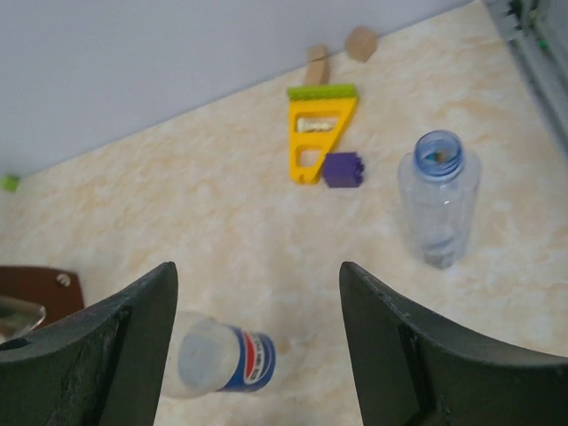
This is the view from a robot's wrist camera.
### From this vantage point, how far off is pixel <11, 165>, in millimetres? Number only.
734

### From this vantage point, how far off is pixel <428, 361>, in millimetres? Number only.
71

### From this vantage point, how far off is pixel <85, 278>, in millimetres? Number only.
586

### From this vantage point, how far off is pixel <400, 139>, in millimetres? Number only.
475

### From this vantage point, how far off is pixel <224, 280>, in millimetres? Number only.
491

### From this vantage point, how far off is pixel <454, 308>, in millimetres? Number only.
380

